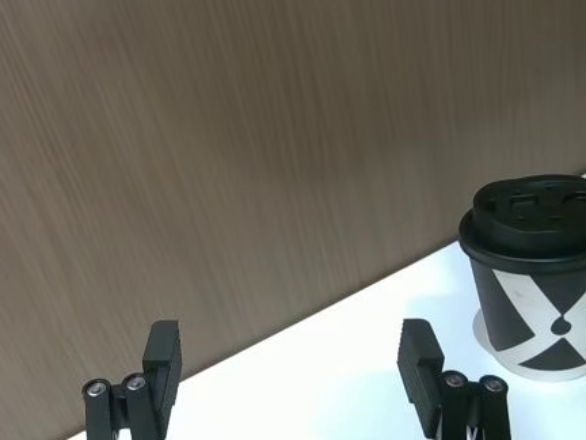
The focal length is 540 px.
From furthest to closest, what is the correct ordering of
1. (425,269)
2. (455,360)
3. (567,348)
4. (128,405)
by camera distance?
(425,269) > (455,360) > (567,348) > (128,405)

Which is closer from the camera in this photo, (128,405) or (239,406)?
(128,405)

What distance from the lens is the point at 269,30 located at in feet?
1.223

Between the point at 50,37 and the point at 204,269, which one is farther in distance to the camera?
the point at 204,269

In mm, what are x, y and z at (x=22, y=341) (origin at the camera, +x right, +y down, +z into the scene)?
(-185, 83, 354)

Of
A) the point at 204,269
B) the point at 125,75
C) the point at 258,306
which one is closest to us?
the point at 125,75

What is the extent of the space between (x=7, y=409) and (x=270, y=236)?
226 millimetres

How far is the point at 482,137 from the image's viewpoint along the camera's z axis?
0.492 m

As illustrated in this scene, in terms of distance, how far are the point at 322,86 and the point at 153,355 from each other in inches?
11.25

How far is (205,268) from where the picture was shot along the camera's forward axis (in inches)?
15.79

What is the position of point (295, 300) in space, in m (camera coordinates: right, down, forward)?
(0.001, 0.068, 0.446)

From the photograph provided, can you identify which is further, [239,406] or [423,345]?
[239,406]

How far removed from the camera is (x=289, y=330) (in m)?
0.444

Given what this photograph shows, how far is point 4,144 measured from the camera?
0.317 metres

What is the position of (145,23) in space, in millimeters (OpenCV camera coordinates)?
(-93, -124, 335)

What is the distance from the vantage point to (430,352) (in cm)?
16.5

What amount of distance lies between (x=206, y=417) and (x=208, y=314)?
7.7cm

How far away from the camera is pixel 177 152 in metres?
0.367

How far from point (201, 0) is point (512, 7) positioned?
27.7 cm

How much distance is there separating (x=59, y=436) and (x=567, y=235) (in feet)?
1.199

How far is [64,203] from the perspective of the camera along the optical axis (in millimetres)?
342

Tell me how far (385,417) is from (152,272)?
0.188 meters

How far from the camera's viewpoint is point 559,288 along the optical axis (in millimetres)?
288
